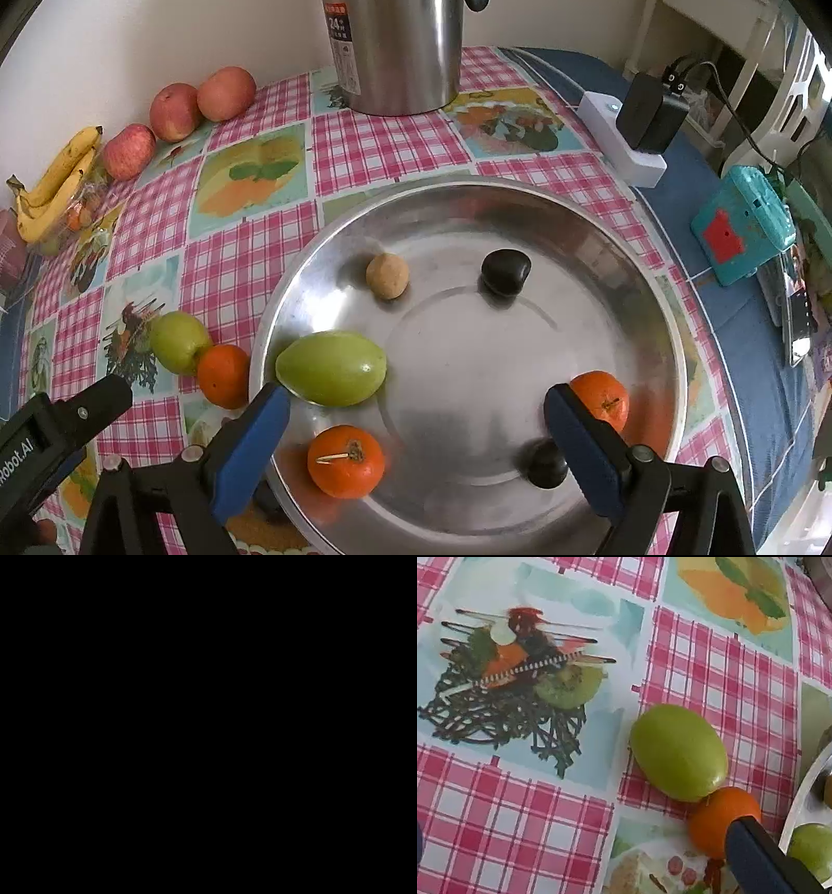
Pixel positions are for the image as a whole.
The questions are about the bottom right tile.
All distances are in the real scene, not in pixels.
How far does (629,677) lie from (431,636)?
10.9 centimetres

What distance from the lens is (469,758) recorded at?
0.158 meters

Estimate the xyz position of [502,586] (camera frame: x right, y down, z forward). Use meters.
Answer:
(-0.068, -0.079, 0.188)

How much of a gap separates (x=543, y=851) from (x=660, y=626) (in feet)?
0.480

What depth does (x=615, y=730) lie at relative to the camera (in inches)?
7.46

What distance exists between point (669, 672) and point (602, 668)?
0.041 meters

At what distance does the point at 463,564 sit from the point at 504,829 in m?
0.150

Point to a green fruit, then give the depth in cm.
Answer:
[679,753], 16.1 cm

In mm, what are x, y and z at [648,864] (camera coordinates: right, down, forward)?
(14, 71, 177)

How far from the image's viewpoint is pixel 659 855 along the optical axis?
18.0cm

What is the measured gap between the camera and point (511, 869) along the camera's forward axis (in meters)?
0.152

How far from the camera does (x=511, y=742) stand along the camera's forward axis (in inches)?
6.61

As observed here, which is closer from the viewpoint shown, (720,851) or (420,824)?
(420,824)

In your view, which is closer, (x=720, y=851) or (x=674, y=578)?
(x=720, y=851)

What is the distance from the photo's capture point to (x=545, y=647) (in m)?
0.188

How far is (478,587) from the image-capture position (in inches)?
7.19

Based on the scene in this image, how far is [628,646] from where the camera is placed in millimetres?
207
